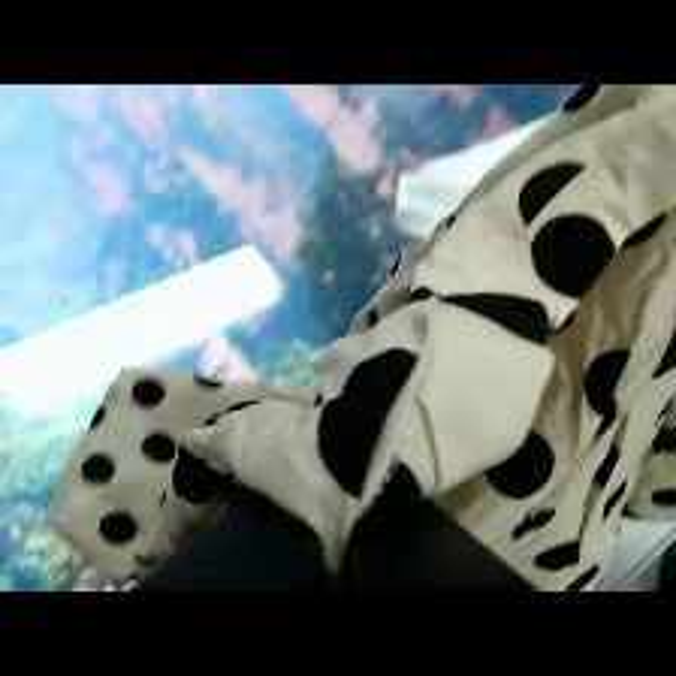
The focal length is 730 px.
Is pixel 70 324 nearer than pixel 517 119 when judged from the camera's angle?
Yes

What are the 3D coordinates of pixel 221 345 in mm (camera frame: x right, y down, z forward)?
(-79, -4, 618)

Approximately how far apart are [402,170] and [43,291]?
0.376 meters

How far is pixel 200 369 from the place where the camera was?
1.984ft

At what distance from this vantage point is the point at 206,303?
630mm

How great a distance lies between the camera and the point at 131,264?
0.626 m

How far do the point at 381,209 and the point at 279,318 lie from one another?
16.9 cm

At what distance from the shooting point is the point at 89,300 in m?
0.597

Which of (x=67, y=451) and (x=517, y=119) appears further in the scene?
(x=517, y=119)

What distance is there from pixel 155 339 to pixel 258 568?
512 millimetres

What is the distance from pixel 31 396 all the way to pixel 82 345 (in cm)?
5.7

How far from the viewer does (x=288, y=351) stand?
0.632 m

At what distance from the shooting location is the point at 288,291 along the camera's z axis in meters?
0.656

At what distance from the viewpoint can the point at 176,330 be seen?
613 mm

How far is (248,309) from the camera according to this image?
0.639 meters

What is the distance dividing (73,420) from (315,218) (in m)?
0.294

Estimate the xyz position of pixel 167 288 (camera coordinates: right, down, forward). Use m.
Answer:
(-0.127, -0.053, 0.624)

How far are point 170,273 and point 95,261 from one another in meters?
0.064

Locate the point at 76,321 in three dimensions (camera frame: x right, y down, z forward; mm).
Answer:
(-193, -23, 590)

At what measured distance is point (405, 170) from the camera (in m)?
0.751
